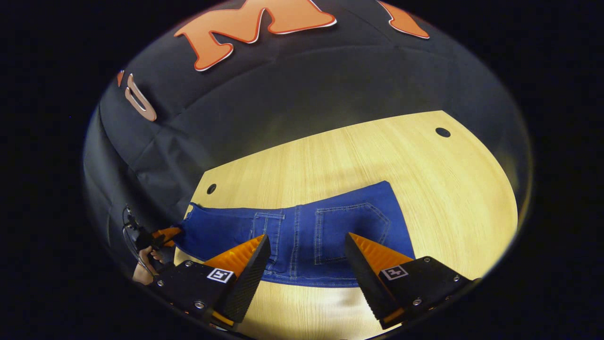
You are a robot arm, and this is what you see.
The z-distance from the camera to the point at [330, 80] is 32.8 cm.
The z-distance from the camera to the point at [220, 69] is 26.3 cm.
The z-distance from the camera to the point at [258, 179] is 47.8 cm.
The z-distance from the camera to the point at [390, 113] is 41.3 cm.
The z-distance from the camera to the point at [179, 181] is 61.8 cm.
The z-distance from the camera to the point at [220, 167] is 63.6 cm.
